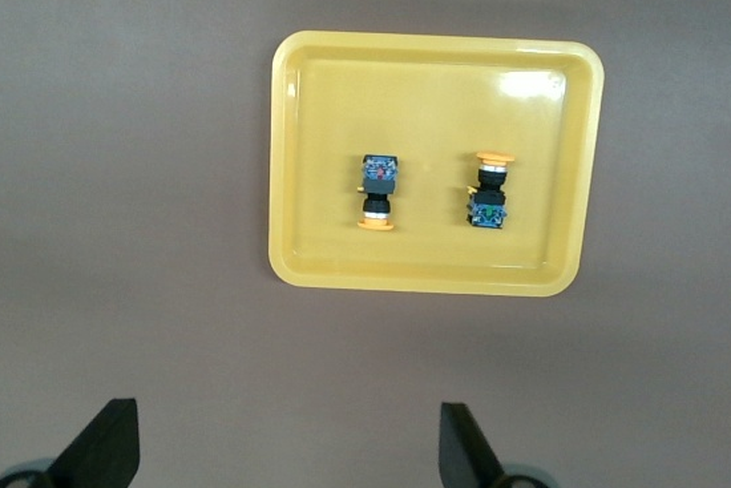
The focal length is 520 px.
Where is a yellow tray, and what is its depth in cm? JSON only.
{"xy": [428, 101], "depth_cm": 54.7}
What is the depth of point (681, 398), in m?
0.60
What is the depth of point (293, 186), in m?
0.56
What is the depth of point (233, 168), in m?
0.56
